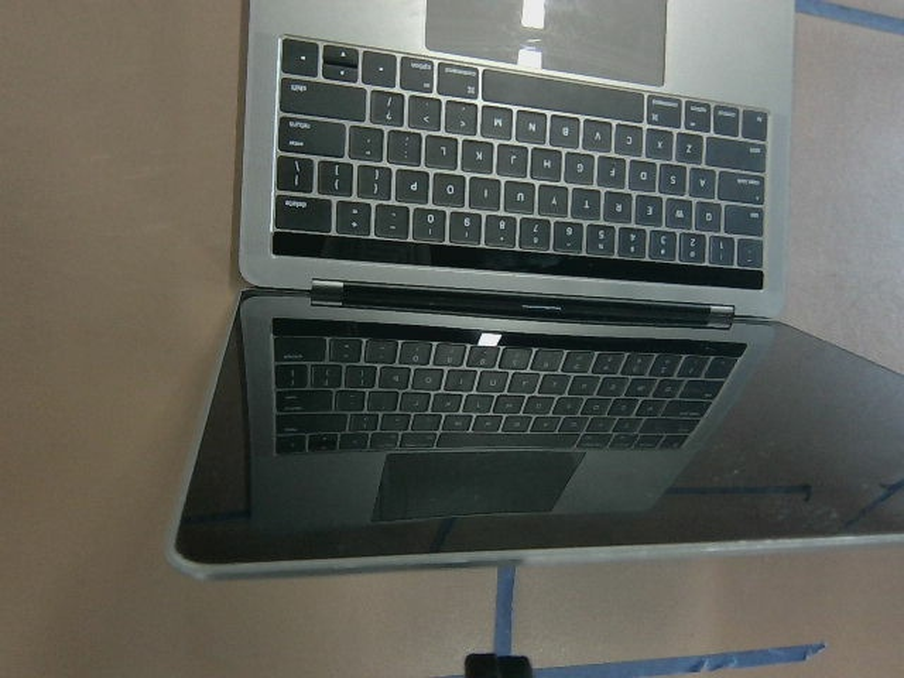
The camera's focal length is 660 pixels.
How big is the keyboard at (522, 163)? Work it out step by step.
Actual span ≈ 27.5 cm
Edge pixels: (275, 146), (766, 180)
Span in pixels = √((766 − 275)² + (180 − 146)²) = 492 px
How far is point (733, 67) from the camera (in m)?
0.376
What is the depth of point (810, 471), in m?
0.196
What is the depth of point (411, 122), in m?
0.328
